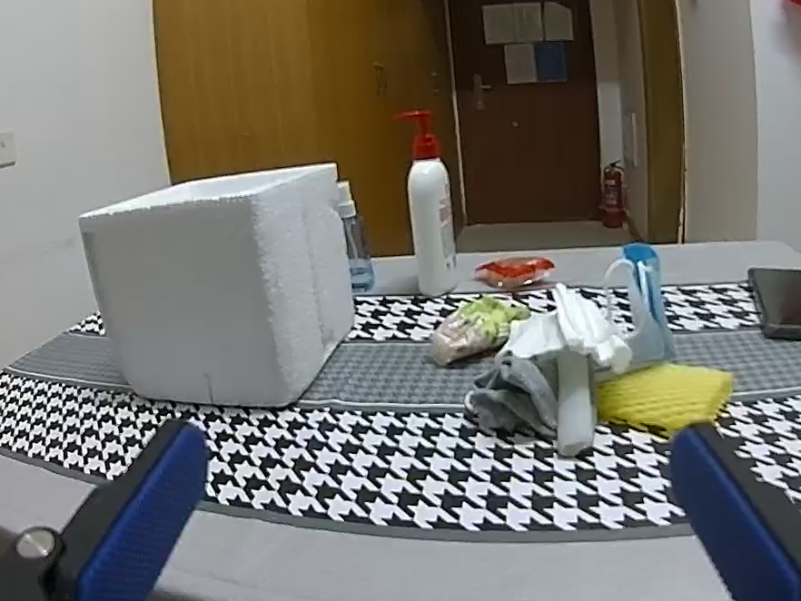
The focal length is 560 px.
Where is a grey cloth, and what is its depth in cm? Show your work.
Location: (514, 398)
Edge pixels: (471, 391), (555, 397)
Span in the image = sqrt((555 - 471)**2 + (397 - 391)**2) = 84 px
True span ~ 5.5 cm
Depth = focal length * true span / span in the image = 560 * 5.5 / 84 = 36.7 cm
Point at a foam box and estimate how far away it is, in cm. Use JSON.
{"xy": [221, 282], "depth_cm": 37.8}
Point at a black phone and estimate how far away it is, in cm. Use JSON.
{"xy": [791, 303], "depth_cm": 45.2}
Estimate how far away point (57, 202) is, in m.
1.27
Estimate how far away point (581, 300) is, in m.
0.42
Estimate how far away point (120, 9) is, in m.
1.46
